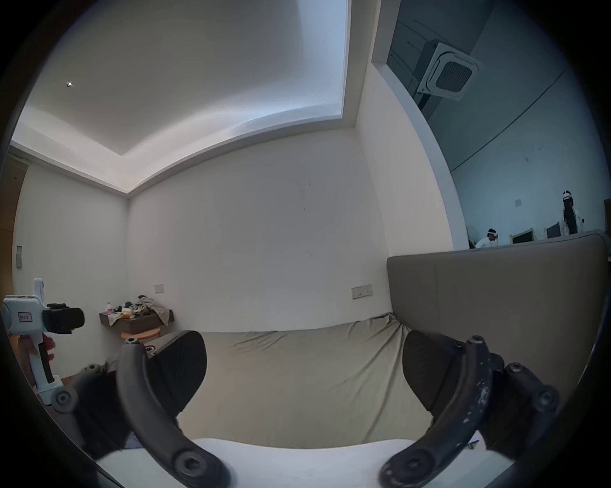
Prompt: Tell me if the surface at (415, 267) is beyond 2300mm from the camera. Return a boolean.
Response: false

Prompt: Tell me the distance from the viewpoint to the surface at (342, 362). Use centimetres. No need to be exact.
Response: It's roughly 83cm from the lens.

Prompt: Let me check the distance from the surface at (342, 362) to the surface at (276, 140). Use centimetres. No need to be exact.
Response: Just about 198cm.

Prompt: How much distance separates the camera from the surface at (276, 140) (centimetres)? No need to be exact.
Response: Estimated at 168cm.

